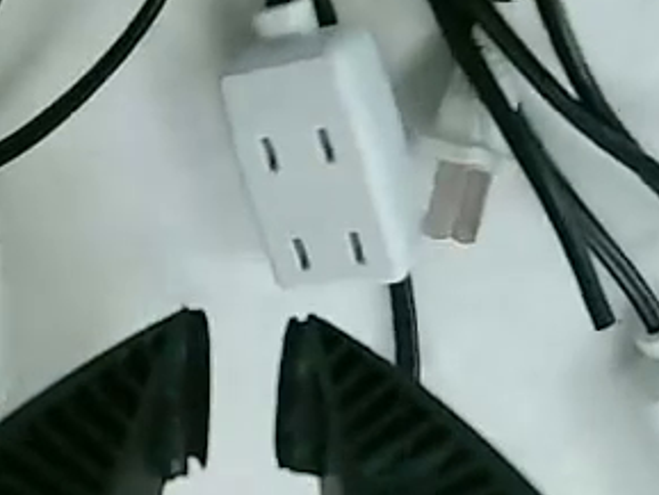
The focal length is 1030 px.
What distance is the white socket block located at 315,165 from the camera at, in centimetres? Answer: 19.9 centimetres.
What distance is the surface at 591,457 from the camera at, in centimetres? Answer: 25.7 centimetres.
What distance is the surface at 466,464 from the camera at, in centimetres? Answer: 10.5 centimetres.
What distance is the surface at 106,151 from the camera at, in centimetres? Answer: 21.7 centimetres.
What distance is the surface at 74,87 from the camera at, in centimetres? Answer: 20.3 centimetres.
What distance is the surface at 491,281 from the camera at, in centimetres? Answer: 23.9 centimetres.
